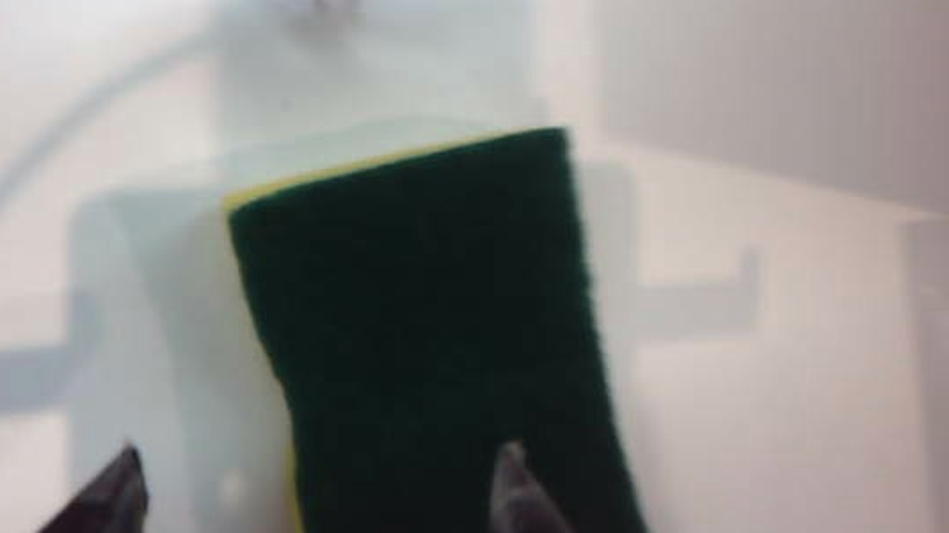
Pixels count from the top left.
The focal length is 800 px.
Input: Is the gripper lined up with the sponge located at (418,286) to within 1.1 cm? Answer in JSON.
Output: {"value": false}
